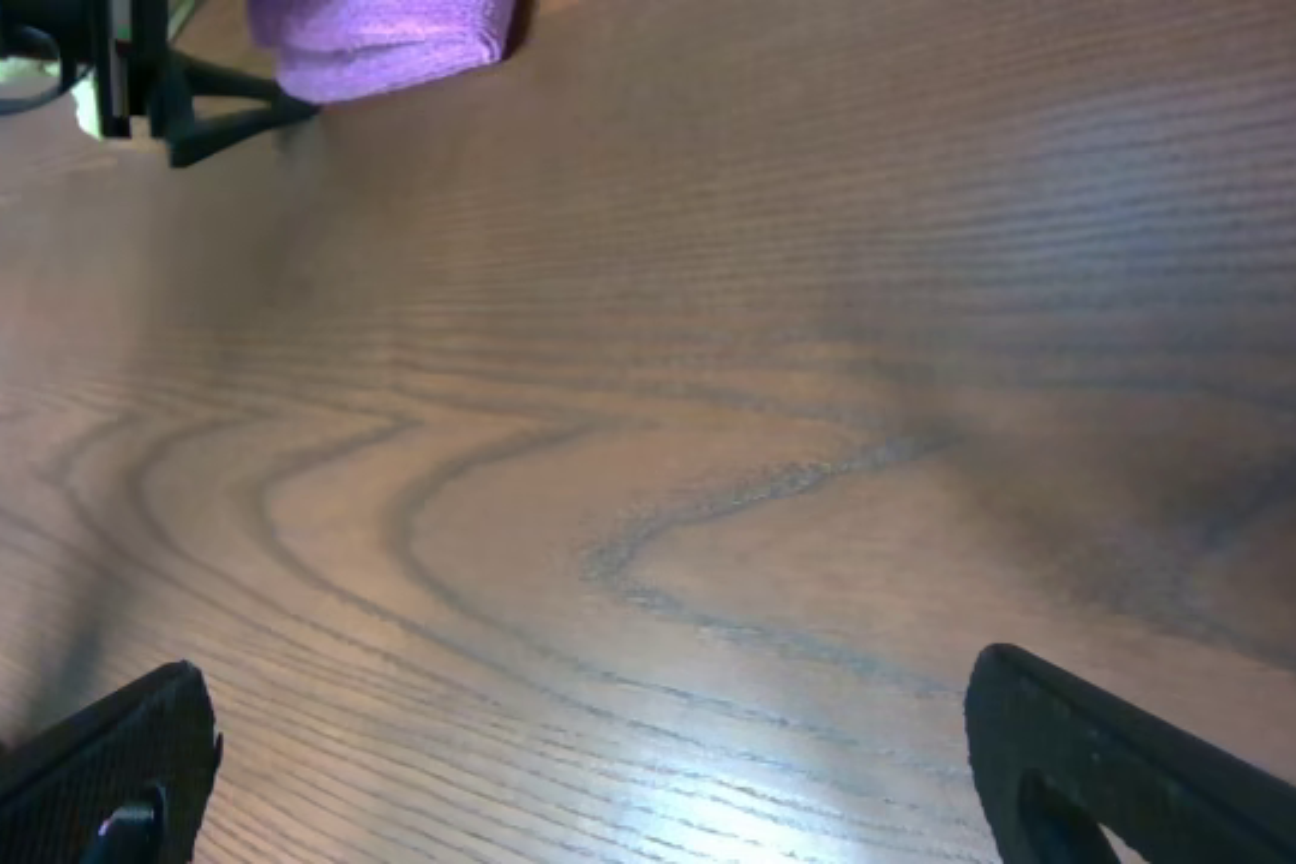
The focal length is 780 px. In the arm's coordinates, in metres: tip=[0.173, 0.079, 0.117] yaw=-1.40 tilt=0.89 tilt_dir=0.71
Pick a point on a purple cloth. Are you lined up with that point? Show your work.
Purple cloth: at (356, 46)
Where the gripper would land if lowered vertically: (843, 695)
Error right in the picture ~ -0.182 m
Error up in the picture ~ 0.274 m
Picture right, in the arm's axes = (cos(yaw), sin(yaw)) = (cos(-1.40), sin(-1.40)) = (0.170, -0.985)
Picture up, in the arm's axes = (-sin(yaw), cos(yaw)) = (0.985, 0.170)
Move = error right * picture right + error up * picture up = -0.182 * (0.170, -0.985) + 0.274 * (0.985, 0.170) = (0.239, 0.226) m
Goal = tip + move = (0.173, 0.079) + (0.239, 0.226) = (0.412, 0.305) m
Distance to move = sqrt(0.239**2 + 0.226**2) = 0.329 m
Lined up (within 0.02 m)? 0.329 >= 0.02, so no
